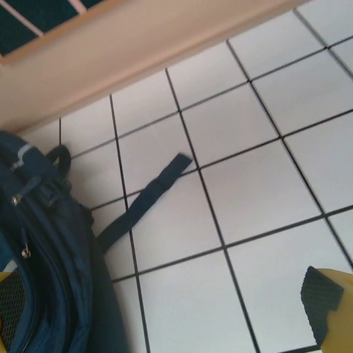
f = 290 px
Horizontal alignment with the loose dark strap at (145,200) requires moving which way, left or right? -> Left.
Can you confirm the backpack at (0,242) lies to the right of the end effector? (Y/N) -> N.
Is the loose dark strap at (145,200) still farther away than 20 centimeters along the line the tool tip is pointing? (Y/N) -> Y.
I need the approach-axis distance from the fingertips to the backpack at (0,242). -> Around 15.3 centimeters.
